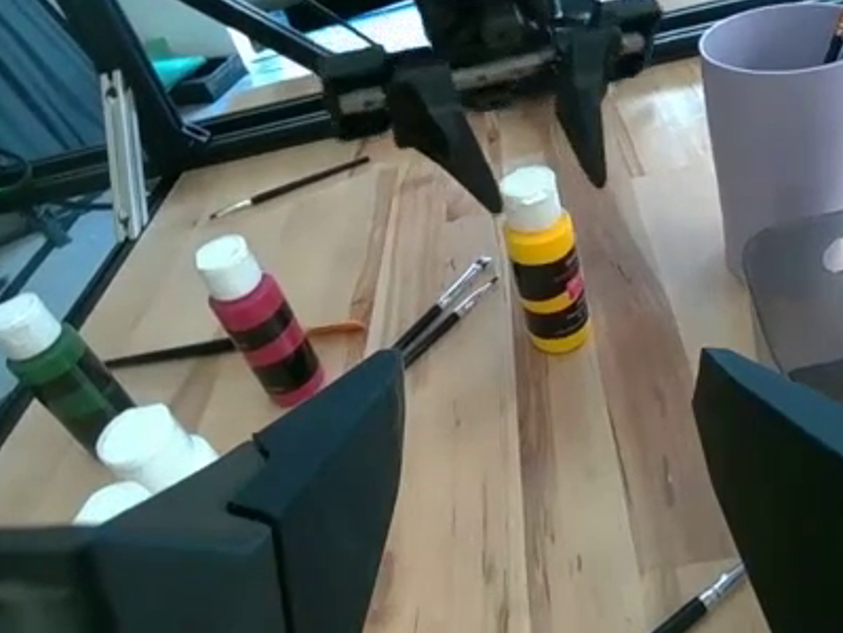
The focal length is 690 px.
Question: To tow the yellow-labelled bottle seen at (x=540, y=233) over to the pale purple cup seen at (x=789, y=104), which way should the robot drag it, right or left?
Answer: right

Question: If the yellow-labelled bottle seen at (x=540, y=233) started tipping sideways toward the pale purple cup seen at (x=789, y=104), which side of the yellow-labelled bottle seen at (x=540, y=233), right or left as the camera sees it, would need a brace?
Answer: right

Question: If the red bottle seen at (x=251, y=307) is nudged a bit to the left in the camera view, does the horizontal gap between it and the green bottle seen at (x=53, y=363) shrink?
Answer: yes

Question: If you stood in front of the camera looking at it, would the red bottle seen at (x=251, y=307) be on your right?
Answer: yes

